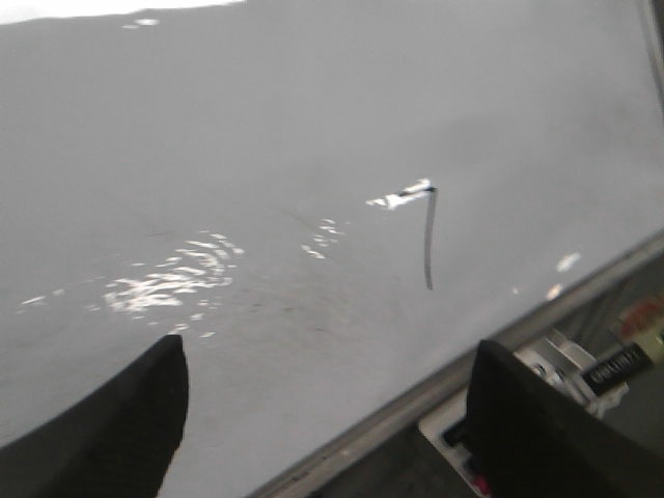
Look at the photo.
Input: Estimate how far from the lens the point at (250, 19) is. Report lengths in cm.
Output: 27.1 cm
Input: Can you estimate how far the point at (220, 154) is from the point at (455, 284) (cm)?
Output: 17.4 cm
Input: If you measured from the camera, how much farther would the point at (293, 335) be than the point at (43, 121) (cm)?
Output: 5.1 cm
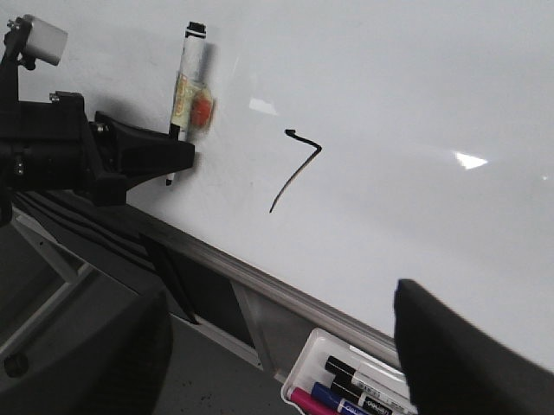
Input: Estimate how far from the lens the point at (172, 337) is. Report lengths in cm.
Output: 10.8 cm
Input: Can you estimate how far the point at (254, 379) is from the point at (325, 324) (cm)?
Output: 90.8 cm
